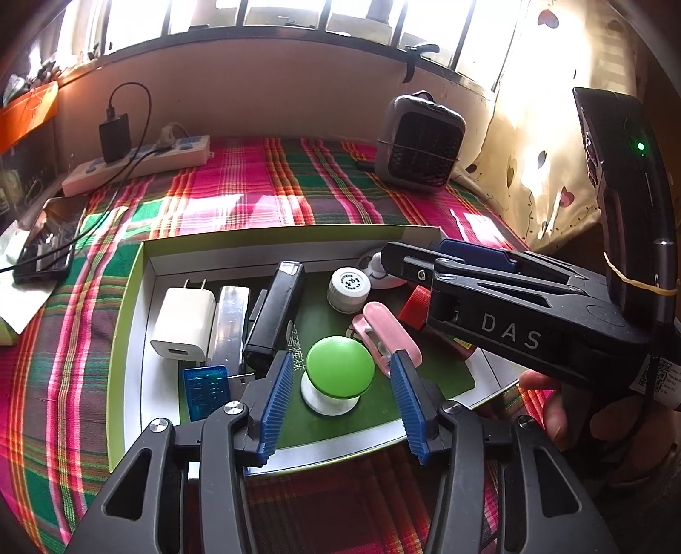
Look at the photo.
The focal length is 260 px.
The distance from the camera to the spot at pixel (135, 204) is 220 millimetres.
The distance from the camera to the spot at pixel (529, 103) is 335 millimetres.
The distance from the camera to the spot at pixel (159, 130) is 321 millimetres.
